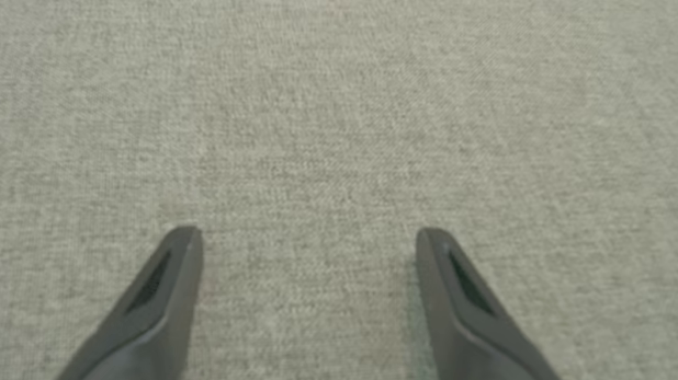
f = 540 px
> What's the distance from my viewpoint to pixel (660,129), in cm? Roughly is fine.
15 centimetres.
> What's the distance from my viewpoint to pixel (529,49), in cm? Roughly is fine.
16 centimetres.
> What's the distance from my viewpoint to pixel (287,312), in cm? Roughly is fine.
9 centimetres.
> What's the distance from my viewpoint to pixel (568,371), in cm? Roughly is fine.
10 centimetres.
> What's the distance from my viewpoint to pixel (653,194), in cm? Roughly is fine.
13 centimetres.
